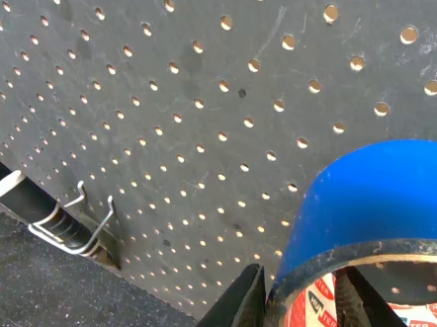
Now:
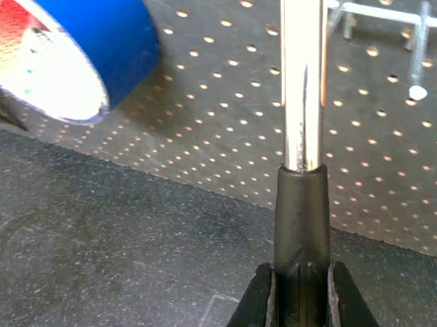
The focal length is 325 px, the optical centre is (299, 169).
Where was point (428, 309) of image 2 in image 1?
out of view
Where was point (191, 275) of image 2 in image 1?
out of view
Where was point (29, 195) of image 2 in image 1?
out of view
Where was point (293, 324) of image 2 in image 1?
moved
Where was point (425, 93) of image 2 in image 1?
out of view
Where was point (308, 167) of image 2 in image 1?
moved
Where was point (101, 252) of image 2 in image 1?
out of view
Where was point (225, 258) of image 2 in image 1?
out of view
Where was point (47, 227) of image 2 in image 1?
out of view
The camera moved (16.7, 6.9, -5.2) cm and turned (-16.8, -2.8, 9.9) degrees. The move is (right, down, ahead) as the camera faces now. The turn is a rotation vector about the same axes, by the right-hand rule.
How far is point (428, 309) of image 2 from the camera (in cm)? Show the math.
In image 1: out of view, so can't triangulate
Depth ≈ 28.3 cm
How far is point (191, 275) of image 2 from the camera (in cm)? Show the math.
In image 1: out of view, so can't triangulate
Depth ≈ 30.6 cm
